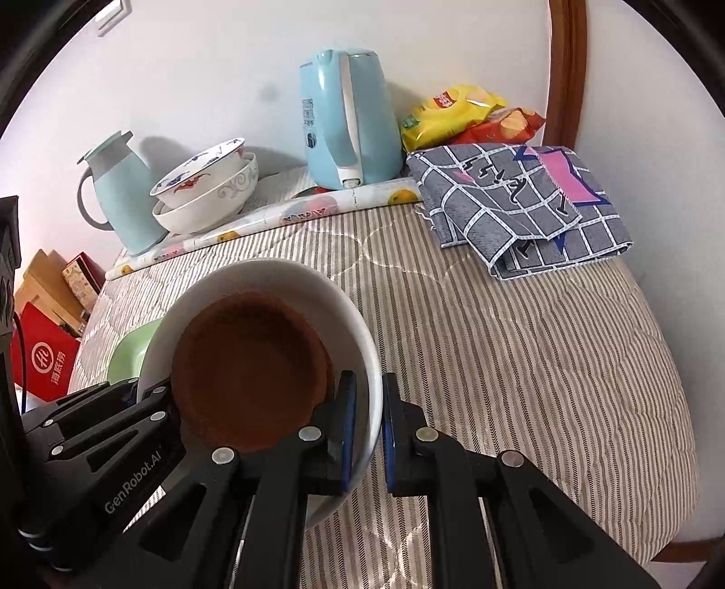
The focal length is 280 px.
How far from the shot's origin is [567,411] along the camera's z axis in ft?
0.589

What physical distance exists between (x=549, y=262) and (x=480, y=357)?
15.0 centimetres

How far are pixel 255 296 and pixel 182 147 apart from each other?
51.2 centimetres

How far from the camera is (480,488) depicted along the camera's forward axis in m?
0.062

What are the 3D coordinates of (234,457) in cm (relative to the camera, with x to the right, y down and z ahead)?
(-3.8, 4.2, 6.4)

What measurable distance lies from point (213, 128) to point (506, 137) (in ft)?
1.602

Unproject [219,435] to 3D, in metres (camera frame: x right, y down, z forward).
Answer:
(-0.066, 0.056, 0.100)

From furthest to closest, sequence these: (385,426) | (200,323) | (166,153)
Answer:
1. (166,153)
2. (200,323)
3. (385,426)

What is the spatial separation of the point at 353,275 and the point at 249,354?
184 millimetres

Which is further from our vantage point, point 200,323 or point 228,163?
point 228,163

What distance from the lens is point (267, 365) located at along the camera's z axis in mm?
122

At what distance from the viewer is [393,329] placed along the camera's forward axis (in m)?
0.249

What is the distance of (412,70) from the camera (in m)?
0.342

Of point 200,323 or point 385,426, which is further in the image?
point 200,323

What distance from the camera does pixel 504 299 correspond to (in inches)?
9.78

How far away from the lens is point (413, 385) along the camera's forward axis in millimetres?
217

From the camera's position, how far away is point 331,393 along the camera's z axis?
11.0cm

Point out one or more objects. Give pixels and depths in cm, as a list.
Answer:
- brown dish (249,367): 12.1 cm
